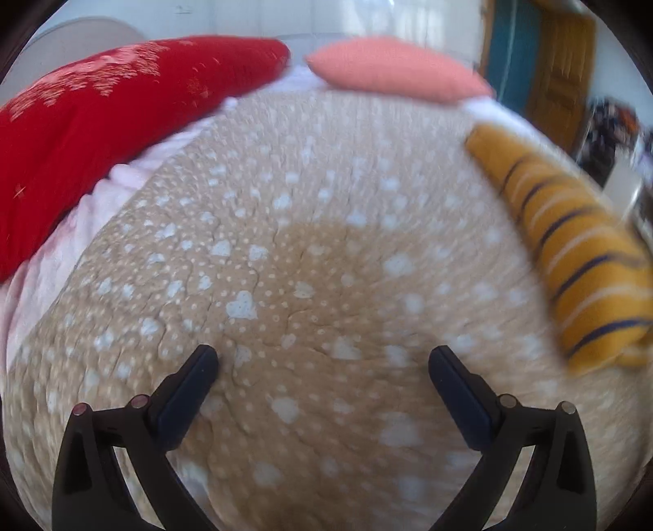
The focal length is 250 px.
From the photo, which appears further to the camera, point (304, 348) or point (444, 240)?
point (444, 240)

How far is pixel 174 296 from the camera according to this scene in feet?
0.440

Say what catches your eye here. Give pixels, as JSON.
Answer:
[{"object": "garment", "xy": [571, 253]}]

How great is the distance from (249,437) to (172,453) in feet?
0.133

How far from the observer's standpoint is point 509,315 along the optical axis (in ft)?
0.414

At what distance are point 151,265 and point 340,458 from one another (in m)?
0.168

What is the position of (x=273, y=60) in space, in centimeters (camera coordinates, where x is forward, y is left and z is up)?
(59.7, 17.0, 70.3)

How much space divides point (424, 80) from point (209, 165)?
18.81 inches

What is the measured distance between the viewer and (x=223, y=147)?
0.884 feet

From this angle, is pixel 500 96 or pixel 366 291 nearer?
pixel 366 291

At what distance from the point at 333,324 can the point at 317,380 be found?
31 mm

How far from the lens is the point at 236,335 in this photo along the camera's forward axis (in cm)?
12.1

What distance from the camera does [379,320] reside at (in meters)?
0.129

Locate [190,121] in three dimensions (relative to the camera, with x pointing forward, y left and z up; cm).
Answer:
(36.1, 25.4, 28.6)

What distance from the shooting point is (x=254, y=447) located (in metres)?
0.085

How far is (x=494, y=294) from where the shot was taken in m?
0.137

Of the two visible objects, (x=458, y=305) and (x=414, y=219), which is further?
(x=414, y=219)

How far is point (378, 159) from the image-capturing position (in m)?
0.247
